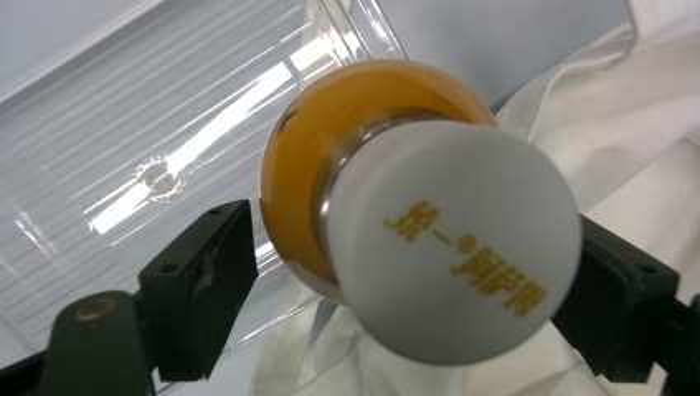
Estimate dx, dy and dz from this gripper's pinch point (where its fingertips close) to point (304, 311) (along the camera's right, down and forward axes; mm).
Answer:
(-35, 58, 90)

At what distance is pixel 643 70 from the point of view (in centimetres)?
16.1

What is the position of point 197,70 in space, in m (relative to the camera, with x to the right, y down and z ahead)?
(-0.080, -0.068, 0.189)

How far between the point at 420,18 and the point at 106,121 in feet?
0.586

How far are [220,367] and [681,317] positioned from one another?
231mm

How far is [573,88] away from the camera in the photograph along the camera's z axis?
0.527 feet

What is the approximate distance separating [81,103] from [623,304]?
23.6 cm

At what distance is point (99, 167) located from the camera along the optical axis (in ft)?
0.634

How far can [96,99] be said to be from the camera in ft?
0.612

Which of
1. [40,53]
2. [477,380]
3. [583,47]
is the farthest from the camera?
[477,380]

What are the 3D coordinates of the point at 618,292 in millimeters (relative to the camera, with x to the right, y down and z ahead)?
(51, 18, 67)

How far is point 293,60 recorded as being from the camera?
0.634 ft

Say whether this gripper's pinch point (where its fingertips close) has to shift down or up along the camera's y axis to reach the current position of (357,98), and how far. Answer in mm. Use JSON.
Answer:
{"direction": "up", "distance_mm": 27}

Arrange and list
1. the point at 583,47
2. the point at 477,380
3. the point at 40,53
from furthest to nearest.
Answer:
1. the point at 477,380
2. the point at 583,47
3. the point at 40,53

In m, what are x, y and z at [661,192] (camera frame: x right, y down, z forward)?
(0.203, -0.003, 0.230)

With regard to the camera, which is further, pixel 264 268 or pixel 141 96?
pixel 264 268

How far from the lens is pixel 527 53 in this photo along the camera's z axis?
0.677 ft

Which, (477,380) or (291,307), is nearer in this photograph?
(291,307)

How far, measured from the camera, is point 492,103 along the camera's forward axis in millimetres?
210

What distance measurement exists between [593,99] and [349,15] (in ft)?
0.415

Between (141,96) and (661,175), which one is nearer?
(141,96)

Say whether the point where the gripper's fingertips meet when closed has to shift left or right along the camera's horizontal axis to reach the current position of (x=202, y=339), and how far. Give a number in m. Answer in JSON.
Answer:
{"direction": "left", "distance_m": 0.039}

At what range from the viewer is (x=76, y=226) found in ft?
0.651

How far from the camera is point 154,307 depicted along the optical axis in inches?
2.54

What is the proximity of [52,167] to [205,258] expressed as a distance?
7.03 inches

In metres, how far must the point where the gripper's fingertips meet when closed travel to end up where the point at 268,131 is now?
0.111

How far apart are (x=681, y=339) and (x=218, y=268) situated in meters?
0.088
